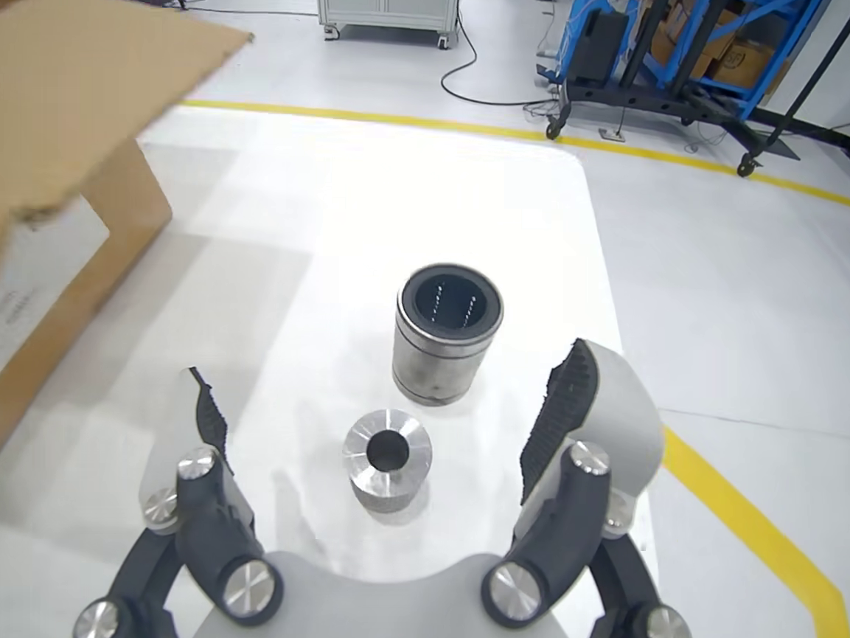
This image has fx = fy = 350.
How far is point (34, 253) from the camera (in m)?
0.187
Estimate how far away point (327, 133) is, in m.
0.375
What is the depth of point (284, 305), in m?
0.250
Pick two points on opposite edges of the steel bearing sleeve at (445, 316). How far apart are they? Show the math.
Real size: about 8.0 cm
Opposite edges: (407, 396), (470, 267)
Size in the image = sqrt((470 - 407)^2 + (396 - 267)^2) = 144 px
